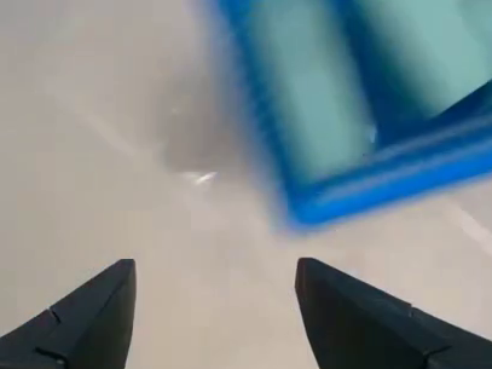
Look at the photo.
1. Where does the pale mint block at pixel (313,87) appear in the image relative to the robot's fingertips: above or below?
Above
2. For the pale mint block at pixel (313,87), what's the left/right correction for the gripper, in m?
Right by 0.046 meters
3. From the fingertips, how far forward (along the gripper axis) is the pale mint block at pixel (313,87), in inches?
3.6 inches
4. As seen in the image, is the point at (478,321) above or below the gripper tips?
Below
